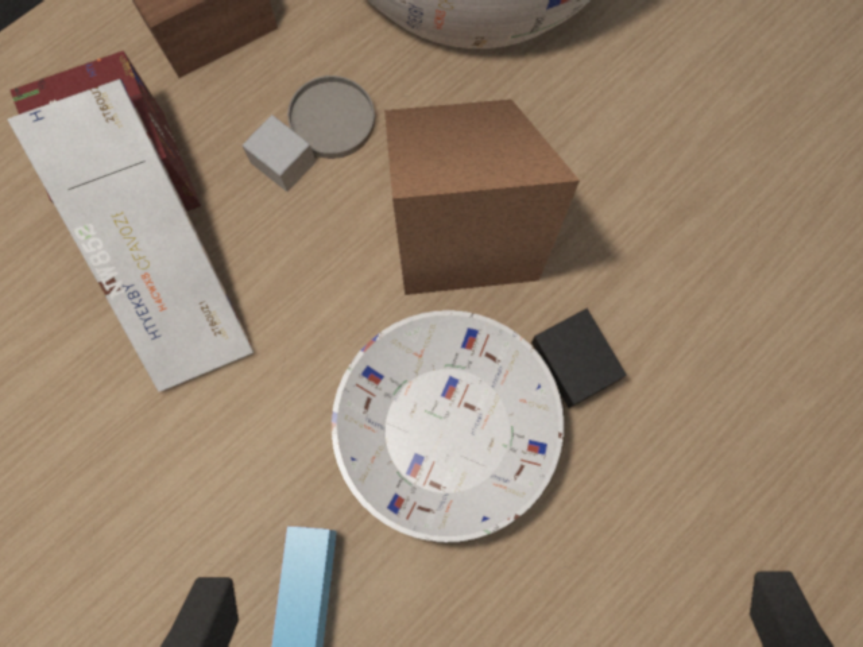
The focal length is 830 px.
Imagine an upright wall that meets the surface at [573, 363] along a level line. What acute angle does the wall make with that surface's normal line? 0 deg
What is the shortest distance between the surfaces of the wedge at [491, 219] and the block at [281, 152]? 5.0 cm
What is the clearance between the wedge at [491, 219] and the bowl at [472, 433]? 2.4 cm
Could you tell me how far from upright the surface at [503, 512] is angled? 33 deg
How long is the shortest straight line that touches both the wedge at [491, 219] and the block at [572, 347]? 3.4 cm
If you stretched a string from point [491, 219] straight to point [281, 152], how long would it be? 18.1 cm
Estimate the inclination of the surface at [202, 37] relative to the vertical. 0 deg
